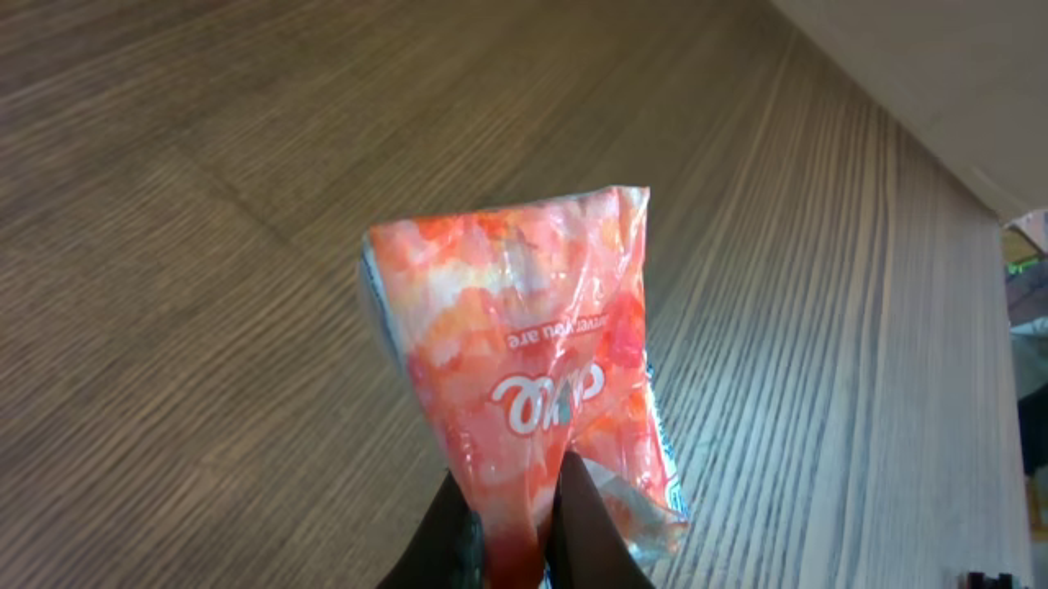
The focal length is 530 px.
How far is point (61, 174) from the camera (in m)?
0.181
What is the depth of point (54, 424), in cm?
15.5
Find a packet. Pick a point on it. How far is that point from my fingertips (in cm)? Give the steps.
Where the fingertips would meet: at (520, 483), depth ≈ 9.5 cm
Packet: at (503, 295), depth ≈ 8.3 cm
Forward = object depth - fingertip depth = 8.3 - 9.5 = -1.2 cm
Right of the fingertips ≈ -0.2 cm
Down from the fingertips ≈ -3.4 cm
Total distance = √(forward² + right² + down²) = √((-1.2)² + (-0.2)² + (-3.4)²) = 3.6 cm
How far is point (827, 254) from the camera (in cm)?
36.5
